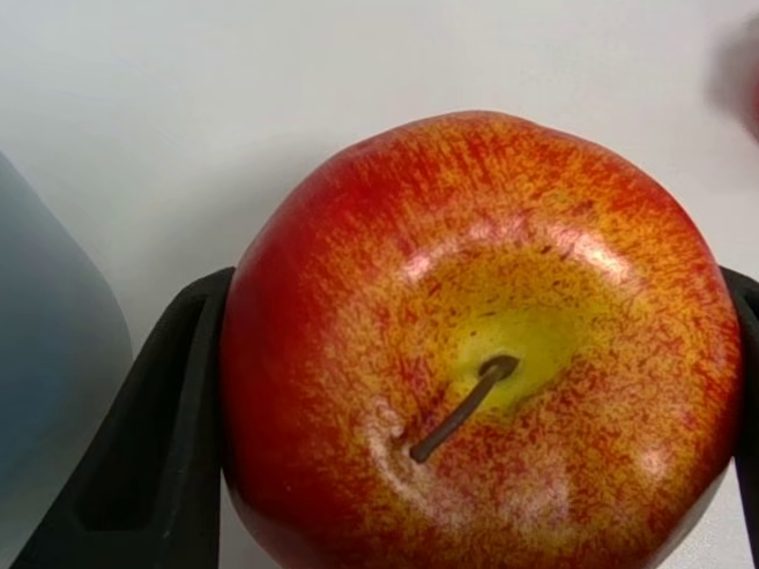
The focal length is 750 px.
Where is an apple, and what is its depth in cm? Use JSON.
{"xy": [482, 338], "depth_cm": 9.1}
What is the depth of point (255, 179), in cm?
16.7
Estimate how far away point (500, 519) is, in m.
0.088
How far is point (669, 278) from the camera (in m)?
0.094
